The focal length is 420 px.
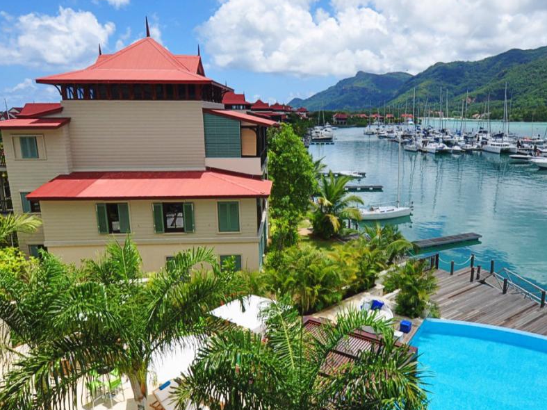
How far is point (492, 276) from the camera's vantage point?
21.0 m

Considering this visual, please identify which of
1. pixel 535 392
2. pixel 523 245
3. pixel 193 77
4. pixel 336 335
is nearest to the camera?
pixel 336 335

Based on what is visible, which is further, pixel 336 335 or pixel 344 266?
pixel 344 266

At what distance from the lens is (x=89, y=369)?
25.2 feet

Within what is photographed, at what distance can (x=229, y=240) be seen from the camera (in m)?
19.7

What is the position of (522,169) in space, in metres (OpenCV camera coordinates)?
(41.85, -6.01, 66.91)

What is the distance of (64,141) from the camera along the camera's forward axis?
20323 mm

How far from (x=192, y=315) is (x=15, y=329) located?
3.48m

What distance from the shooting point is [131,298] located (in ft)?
28.2

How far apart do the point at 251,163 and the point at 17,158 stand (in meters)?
10.5

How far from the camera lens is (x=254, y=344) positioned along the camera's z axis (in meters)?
7.59

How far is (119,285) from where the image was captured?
920 centimetres

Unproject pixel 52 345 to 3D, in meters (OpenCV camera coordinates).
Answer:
(-3.69, 2.36, 7.68)

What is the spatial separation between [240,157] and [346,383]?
15.8 metres

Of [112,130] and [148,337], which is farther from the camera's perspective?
[112,130]

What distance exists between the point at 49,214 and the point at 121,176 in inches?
130

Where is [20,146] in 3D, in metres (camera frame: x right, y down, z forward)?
(-11.24, -2.68, 20.26)

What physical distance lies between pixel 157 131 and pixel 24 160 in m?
5.91

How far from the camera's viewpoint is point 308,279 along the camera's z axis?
1795 centimetres

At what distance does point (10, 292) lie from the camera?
903 cm

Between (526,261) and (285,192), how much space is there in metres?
18.6

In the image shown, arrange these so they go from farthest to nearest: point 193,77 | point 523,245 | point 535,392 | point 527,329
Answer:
point 523,245, point 193,77, point 527,329, point 535,392

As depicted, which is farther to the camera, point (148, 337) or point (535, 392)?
point (535, 392)
